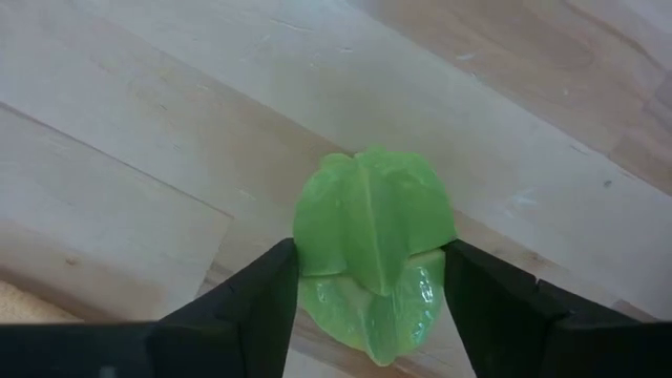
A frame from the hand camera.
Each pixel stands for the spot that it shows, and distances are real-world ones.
Prompt: need distance the point at column 117, row 286 to the point at column 520, row 296
Response: approximately 0.149 meters

Prompt: depth of the point at column 520, row 296
Response: approximately 0.066 meters

Prompt: Report the point-to-point distance between the point at column 583, row 192 and the point at column 574, row 65.
Response: approximately 0.048 meters

Prompt: What's the front-to-back distance from the point at column 525, row 320 to the point at column 496, row 122, relative to the camera?
Response: approximately 0.059 meters

Prompt: How far is the point at column 496, row 122 from the point at column 518, row 293?
Response: approximately 0.075 meters

